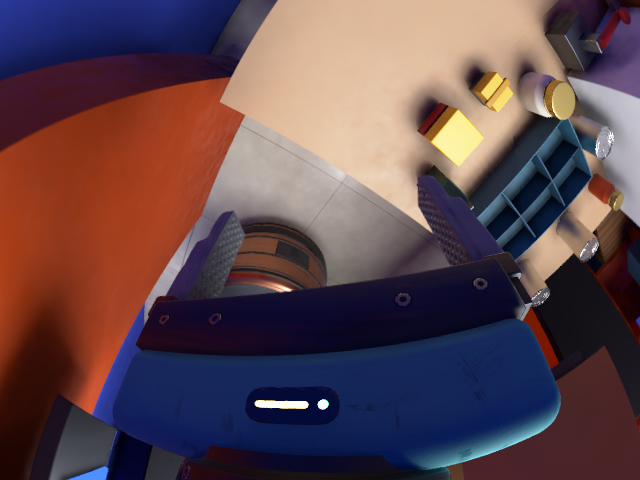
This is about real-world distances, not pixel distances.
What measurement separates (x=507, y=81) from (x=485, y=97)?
4.3 cm

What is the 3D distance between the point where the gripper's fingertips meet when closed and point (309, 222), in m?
1.151

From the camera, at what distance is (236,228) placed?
15.2 cm

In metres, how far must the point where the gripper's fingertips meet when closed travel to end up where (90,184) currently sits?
0.236

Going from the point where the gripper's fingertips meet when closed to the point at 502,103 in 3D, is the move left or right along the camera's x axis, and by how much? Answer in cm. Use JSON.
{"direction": "right", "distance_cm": 23.4}

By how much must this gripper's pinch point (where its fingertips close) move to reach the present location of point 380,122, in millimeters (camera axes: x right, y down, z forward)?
(78, -138, 165)

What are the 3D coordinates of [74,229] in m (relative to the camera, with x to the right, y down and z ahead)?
(-0.251, -0.011, 0.179)

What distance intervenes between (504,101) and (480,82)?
1.58 inches

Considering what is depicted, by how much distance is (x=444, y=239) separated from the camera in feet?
0.353

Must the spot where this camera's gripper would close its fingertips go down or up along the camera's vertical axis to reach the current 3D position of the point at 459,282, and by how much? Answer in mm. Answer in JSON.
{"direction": "down", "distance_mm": 30}

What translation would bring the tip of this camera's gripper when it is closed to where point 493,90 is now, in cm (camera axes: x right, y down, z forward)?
(21.6, -16.9, 8.4)

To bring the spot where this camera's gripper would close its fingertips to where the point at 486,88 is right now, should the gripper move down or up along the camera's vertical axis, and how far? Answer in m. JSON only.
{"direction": "up", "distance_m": 0.169}

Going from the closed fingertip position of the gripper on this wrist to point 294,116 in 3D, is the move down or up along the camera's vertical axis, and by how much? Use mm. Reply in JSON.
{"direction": "up", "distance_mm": 145}

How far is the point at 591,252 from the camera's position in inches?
12.50

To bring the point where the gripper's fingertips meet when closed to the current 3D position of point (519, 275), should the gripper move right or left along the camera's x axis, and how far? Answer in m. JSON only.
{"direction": "right", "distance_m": 0.063}

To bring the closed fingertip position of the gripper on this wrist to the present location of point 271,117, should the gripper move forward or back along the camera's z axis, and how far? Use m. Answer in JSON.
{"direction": "forward", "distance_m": 0.166}

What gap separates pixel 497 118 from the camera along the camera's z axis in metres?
0.291

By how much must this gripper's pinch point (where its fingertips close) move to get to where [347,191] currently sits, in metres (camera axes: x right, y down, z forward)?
(0.126, -0.207, 1.036)

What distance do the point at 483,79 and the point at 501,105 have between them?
41 millimetres

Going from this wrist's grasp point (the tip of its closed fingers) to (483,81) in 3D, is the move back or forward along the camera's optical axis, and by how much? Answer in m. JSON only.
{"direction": "forward", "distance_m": 0.089}
